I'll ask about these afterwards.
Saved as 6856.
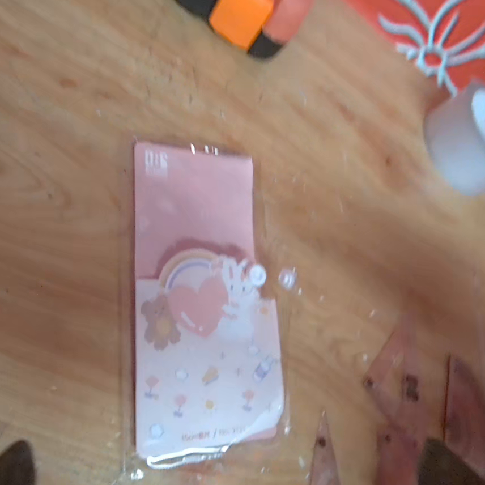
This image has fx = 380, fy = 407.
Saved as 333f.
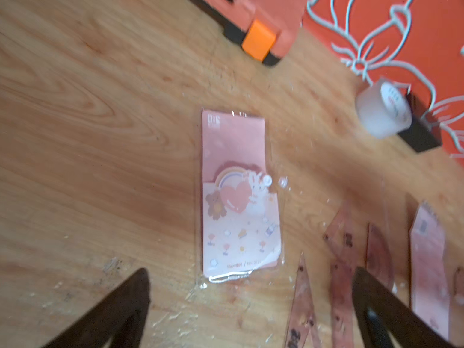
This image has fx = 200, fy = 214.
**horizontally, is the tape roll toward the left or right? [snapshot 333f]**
Right

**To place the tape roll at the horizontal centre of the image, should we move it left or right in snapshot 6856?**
Left

